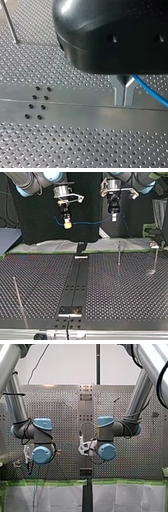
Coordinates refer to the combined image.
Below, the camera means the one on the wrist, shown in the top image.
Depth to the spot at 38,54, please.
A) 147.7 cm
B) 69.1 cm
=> B
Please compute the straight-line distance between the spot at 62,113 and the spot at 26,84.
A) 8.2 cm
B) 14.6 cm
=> B
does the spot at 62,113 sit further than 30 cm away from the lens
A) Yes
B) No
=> A
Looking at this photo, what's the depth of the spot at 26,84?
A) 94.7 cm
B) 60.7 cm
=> B
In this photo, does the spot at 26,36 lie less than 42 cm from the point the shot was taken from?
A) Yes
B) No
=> B
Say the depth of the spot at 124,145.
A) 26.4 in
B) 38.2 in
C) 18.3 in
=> C
